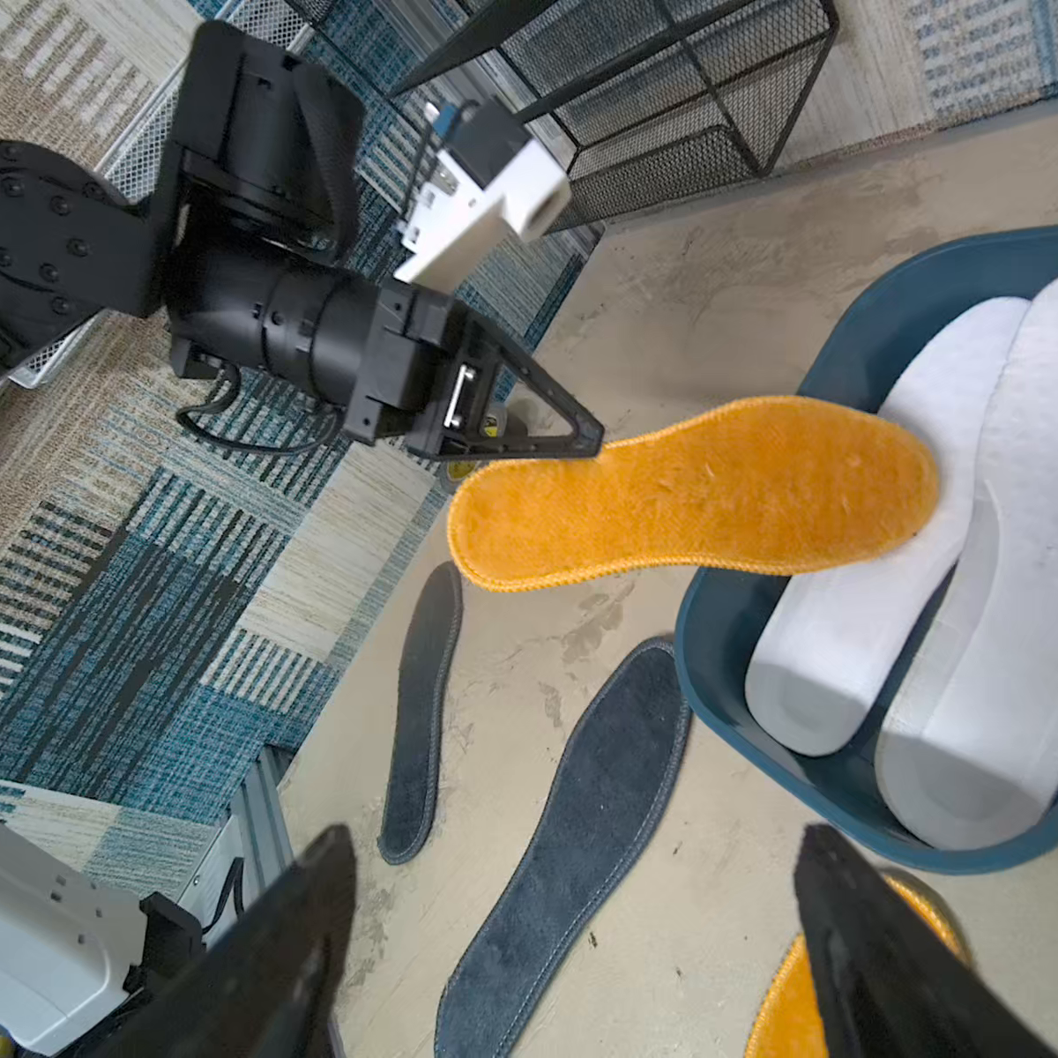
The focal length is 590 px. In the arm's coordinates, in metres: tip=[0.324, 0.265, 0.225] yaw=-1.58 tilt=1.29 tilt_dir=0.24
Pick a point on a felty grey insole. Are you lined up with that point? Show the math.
Felty grey insole: at (620, 762)
Where the gripper would land if lowered vertically: (959, 996)
Error right in the picture ~ -0.141 m
Error up in the picture ~ 0.113 m
Picture right, in the arm's axes = (cos(yaw), sin(yaw)) = (cos(-1.58), sin(-1.58)) = (-0.009, -1.000)
Picture up, in the arm's axes = (-sin(yaw), cos(yaw)) = (1.000, -0.009)
Move = error right * picture right + error up * picture up = -0.141 * (-0.009, -1.000) + 0.113 * (1.000, -0.009) = (0.114, 0.140) m
Goal = tip + move = (0.324, 0.265) + (0.114, 0.140) = (0.438, 0.405) m
Length of the move = sqrt(0.114**2 + 0.140**2) = 0.181 m
Lined up (within 0.02 m)? 0.181 >= 0.02, so no
